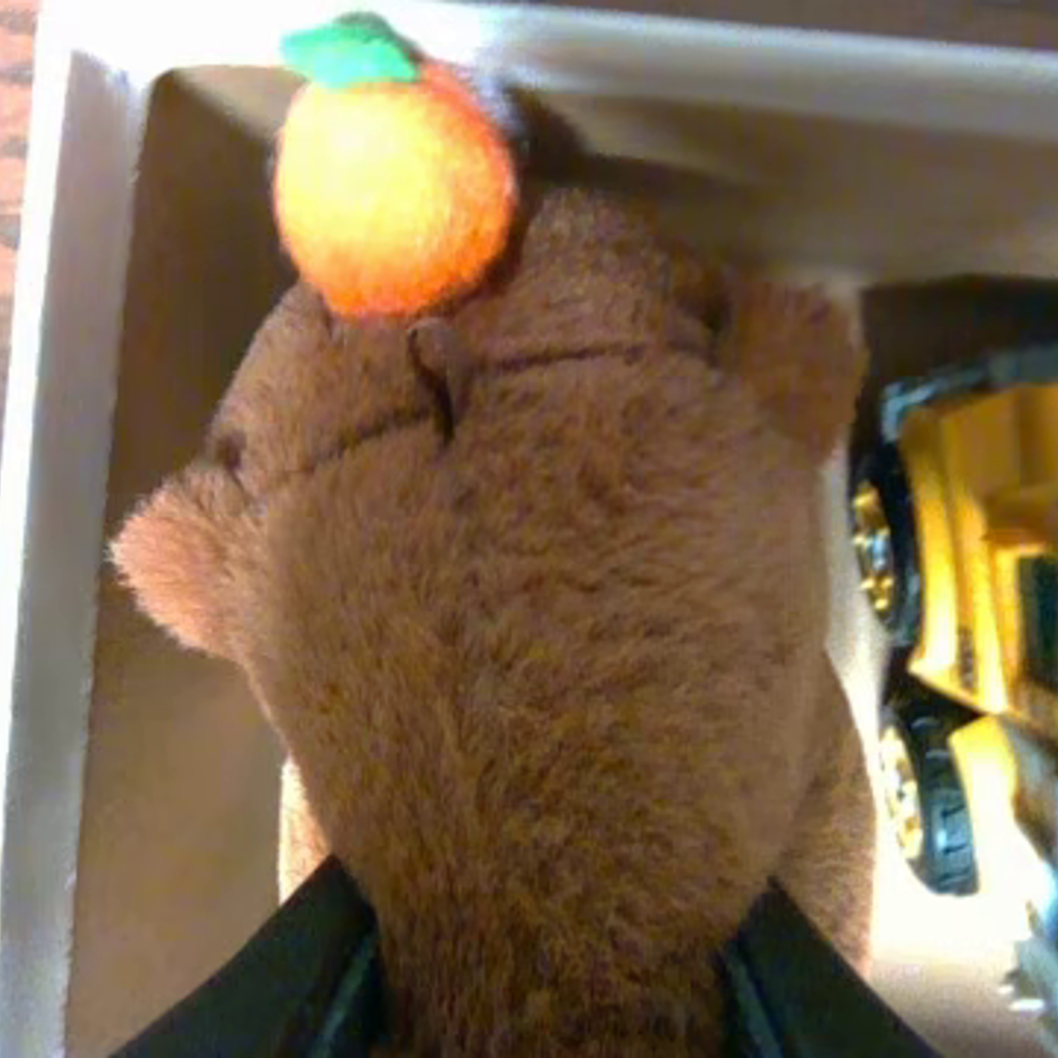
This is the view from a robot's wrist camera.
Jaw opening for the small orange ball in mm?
22
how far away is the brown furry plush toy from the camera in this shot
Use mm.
78
